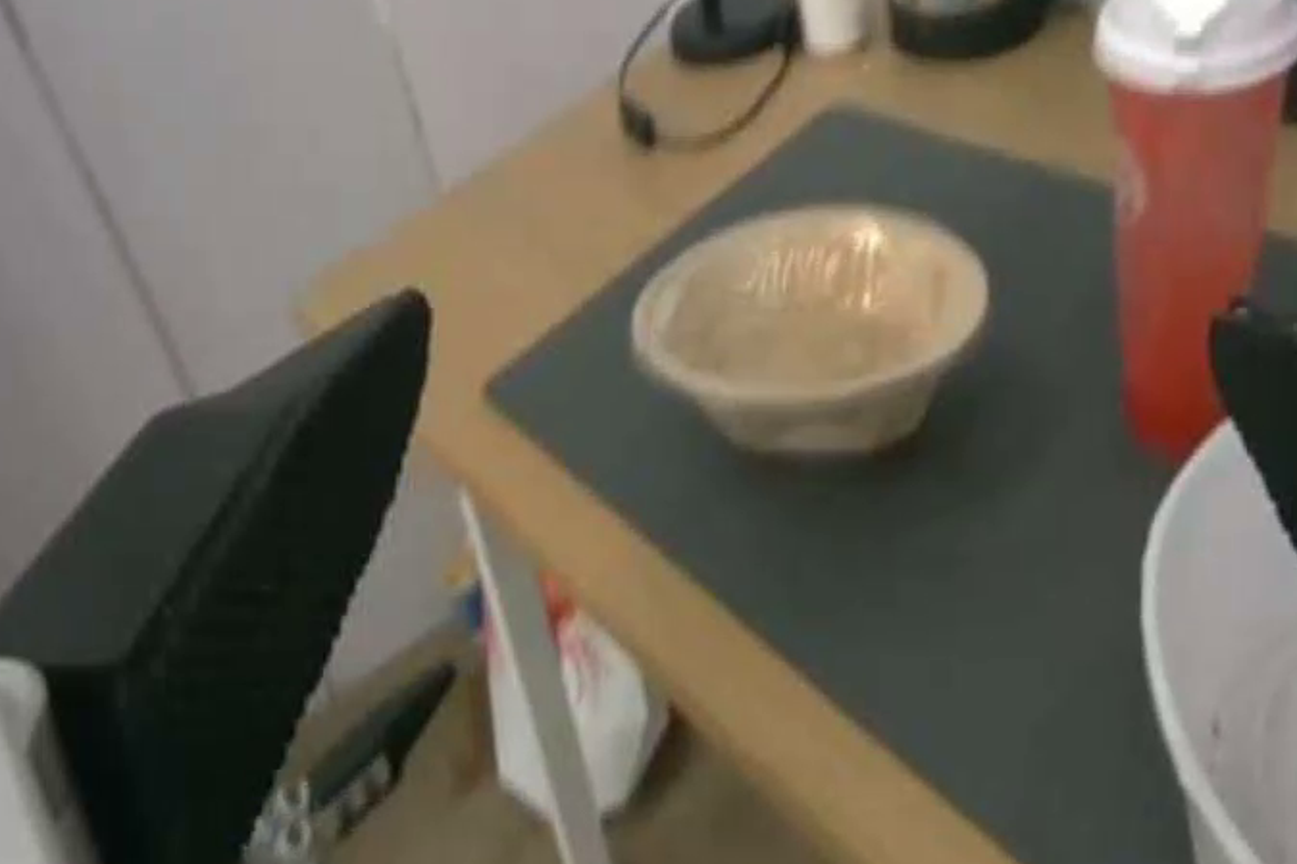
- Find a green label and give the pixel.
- Not in the image
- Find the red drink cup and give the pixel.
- 1199,189
